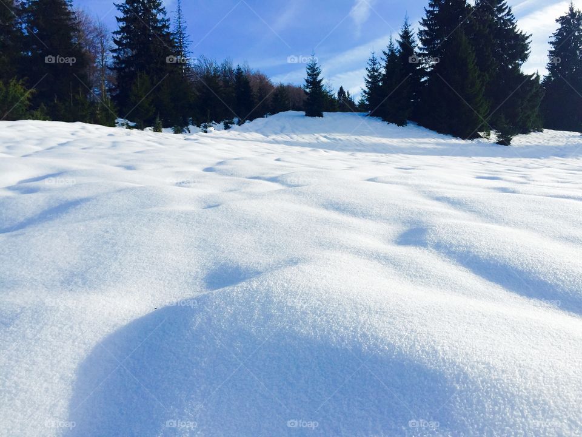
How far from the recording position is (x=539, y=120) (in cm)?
1922

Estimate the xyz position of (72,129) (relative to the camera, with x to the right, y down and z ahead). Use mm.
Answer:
(-4515, -1835, 6941)

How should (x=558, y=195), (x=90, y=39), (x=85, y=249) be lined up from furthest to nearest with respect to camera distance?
(x=90, y=39), (x=558, y=195), (x=85, y=249)

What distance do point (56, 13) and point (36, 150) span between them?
16452 millimetres

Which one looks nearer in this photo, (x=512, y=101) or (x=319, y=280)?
(x=319, y=280)

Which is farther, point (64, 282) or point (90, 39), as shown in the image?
point (90, 39)

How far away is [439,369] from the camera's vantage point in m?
0.82

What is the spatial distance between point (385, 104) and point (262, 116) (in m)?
6.70

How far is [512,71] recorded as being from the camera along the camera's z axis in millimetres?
18062

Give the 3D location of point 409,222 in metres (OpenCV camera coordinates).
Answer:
(0.72, 0.02, 2.03)

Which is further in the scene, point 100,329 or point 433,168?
point 433,168

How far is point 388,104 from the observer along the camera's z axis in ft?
52.3

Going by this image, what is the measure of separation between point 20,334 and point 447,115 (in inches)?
689

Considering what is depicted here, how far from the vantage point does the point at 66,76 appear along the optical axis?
53.5 feet

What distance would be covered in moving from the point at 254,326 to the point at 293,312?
0.42ft

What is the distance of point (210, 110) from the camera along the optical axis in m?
17.2

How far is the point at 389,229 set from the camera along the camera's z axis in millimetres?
1965

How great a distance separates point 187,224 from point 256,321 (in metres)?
1.04

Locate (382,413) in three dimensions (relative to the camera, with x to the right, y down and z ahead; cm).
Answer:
(21, 44, 76)

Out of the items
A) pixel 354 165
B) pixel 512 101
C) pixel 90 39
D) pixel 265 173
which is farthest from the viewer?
pixel 90 39

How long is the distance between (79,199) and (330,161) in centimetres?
385

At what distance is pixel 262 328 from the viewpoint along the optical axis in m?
1.01

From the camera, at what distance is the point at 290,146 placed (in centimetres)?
898
